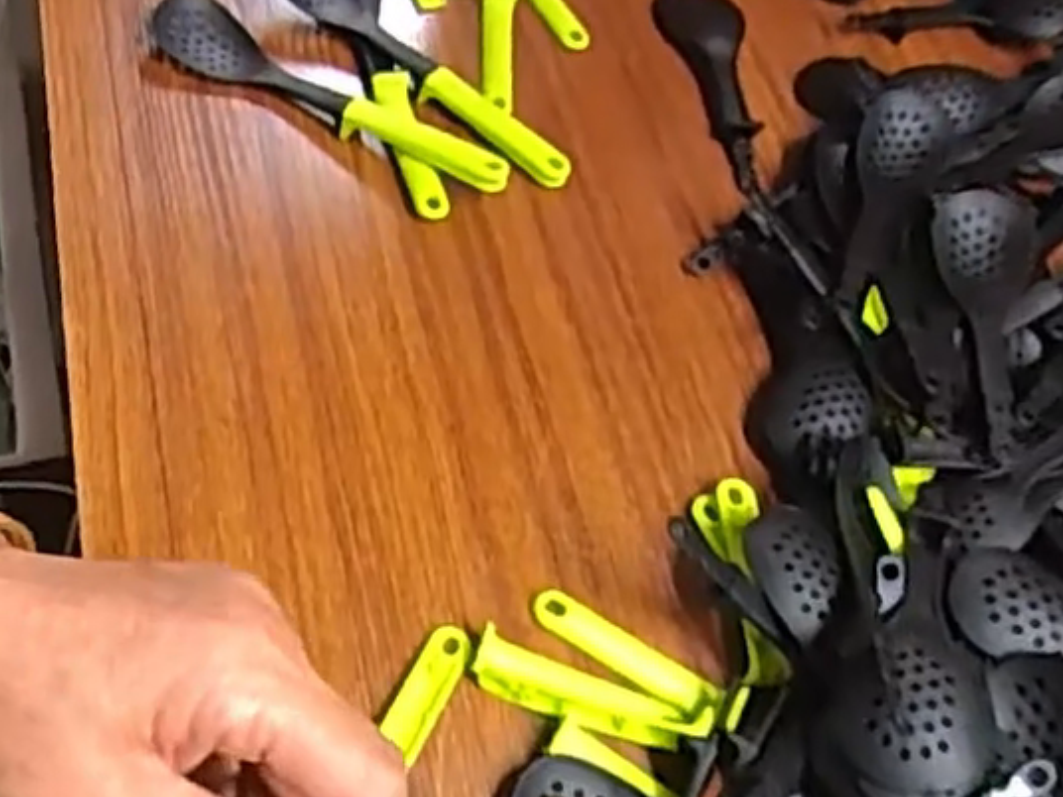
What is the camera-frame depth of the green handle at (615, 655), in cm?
42.2
